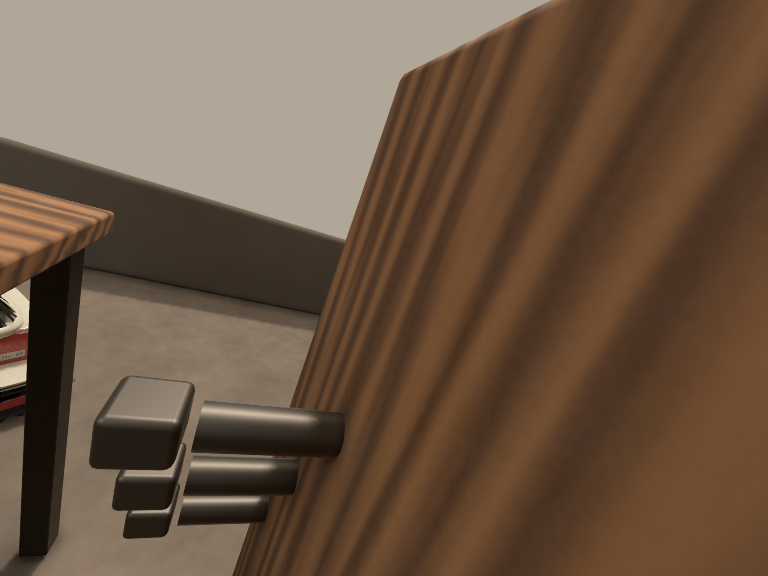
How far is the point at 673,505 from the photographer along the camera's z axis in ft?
0.237

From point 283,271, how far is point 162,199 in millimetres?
719

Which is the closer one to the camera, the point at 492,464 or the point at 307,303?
the point at 492,464

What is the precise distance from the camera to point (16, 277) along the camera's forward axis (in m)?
0.370

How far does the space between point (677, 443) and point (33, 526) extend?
1.105 metres

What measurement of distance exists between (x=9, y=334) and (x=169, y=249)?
3.238 ft

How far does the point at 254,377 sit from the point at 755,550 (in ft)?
5.278

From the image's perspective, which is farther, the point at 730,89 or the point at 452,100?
the point at 452,100

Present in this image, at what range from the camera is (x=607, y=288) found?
9.6 centimetres

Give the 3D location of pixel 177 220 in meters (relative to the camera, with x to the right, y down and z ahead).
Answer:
(-1.109, -0.363, 1.809)

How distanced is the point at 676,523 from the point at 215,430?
0.230 meters

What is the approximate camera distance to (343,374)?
287mm

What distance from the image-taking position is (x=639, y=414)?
82 mm

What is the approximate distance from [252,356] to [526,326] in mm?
1683

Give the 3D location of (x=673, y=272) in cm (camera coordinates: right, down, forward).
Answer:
(7.1, -0.4, 8.2)

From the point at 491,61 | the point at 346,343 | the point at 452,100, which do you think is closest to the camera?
the point at 491,61

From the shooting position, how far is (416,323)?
192 mm

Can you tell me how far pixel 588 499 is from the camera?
0.088 m

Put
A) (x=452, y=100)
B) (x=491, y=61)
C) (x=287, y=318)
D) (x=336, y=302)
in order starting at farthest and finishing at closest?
(x=287, y=318)
(x=336, y=302)
(x=452, y=100)
(x=491, y=61)

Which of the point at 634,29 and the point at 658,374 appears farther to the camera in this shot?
the point at 634,29

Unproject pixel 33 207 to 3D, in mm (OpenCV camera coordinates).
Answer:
(-502, -115, 483)

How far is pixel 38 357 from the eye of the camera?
56.9 centimetres

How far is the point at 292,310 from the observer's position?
2.212 m
